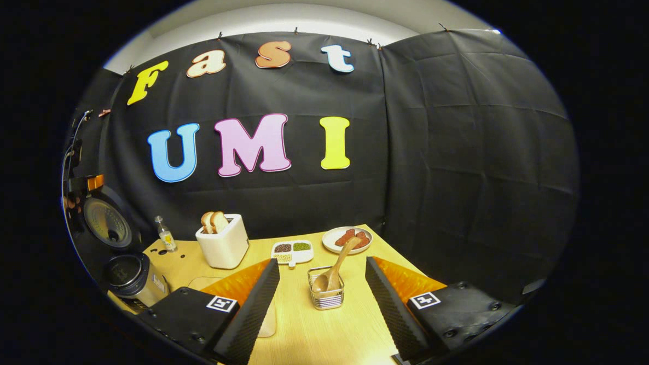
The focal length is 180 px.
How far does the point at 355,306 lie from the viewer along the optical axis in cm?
33.8

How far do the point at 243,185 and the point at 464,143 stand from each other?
3.644 ft

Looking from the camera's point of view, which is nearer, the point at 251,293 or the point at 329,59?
the point at 251,293

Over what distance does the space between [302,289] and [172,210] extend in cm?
81.5

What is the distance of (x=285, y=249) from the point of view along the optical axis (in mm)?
637

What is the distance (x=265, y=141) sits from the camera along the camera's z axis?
0.821 metres

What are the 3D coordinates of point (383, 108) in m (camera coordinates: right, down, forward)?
(0.397, -0.564, 1.037)

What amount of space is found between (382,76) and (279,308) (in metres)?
1.517

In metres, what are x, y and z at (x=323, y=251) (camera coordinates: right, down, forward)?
(-0.004, 0.304, 0.632)

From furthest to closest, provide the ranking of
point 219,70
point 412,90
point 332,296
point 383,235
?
point 383,235 → point 412,90 → point 219,70 → point 332,296

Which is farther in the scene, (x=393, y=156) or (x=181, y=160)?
(x=393, y=156)

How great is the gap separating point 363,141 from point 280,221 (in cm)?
70.2

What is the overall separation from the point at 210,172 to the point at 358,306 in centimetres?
87.1

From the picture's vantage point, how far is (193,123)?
0.669 meters

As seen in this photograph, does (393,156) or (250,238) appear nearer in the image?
(250,238)

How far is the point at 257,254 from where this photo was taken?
0.613 meters

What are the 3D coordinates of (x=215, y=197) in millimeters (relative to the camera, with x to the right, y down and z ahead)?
(-544, 84, 761)

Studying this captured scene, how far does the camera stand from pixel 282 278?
1.544 feet

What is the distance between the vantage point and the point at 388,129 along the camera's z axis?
3.425ft

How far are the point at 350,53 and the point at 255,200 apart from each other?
1.244 metres

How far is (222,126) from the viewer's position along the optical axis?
0.735 meters

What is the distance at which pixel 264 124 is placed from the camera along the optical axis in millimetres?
807

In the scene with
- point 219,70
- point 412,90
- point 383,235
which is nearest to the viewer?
point 219,70
